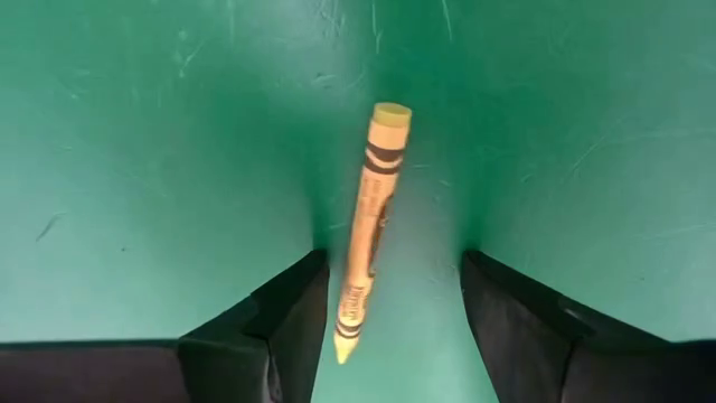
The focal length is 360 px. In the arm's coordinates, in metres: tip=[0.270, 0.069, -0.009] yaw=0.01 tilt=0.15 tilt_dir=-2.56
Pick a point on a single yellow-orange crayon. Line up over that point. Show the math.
Single yellow-orange crayon: pixel (369, 234)
Spot straight below the gripper: (394, 268)
Error right in the image ≈ -0.007 m
Error up in the image ≈ 0.013 m
Image right, in the arm's axes = (cos(yaw), sin(yaw)) = (cos(0.01), sin(0.01)) = (1.000, 0.010)
Image up, in the arm's axes = (-sin(yaw), cos(yaw)) = (-0.010, 1.000)
Move = error right × image right + error up × image up = -0.007 × (1.000, 0.010) + 0.013 × (-0.010, 1.000) = (-0.007, 0.013) m
Goal = tip + move = (0.270, 0.069) + (-0.007, 0.013) = (0.263, 0.082) m
Distance to move = √((-0.007)² + 0.013²) = 0.015 m
Lined up before moving (within 0.02 m)? 0.015 < 0.02, so yes
